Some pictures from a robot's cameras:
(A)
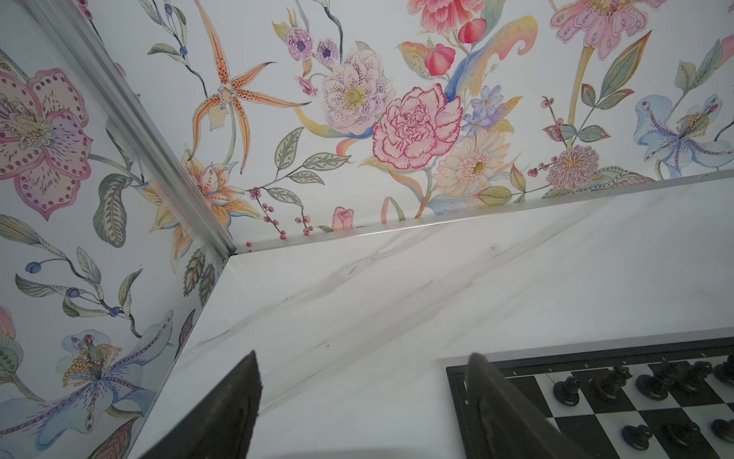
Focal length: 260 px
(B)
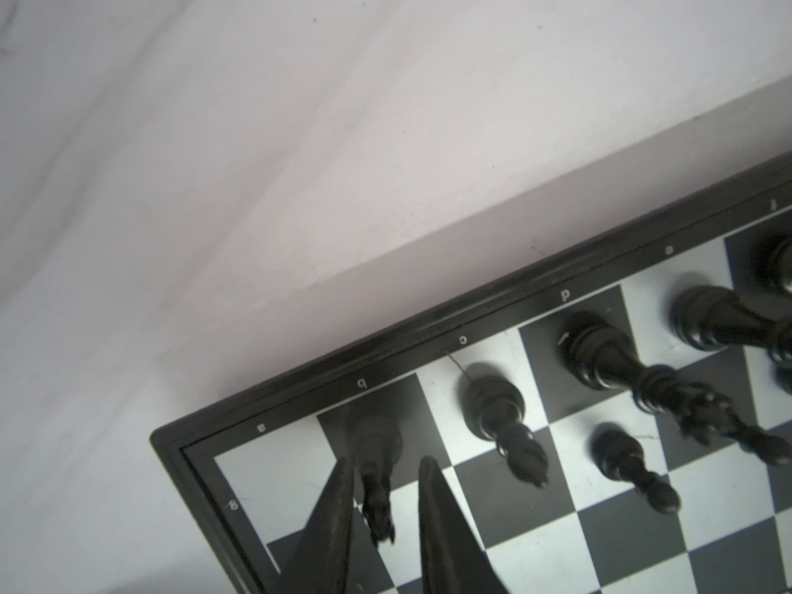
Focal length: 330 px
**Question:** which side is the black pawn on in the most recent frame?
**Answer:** right

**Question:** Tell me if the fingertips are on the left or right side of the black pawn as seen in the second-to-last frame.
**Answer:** left

